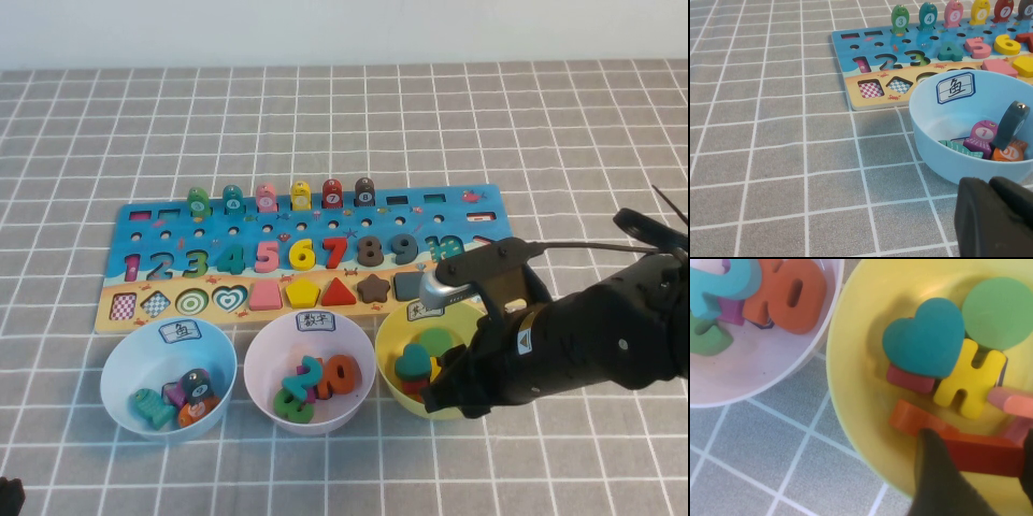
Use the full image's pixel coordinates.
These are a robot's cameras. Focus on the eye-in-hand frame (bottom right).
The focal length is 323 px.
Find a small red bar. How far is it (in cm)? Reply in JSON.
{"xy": [990, 456], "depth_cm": 11.7}
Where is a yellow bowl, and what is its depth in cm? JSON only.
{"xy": [851, 393], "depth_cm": 14.2}
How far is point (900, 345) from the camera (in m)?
0.146
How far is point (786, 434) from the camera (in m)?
0.177
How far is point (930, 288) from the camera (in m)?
0.163
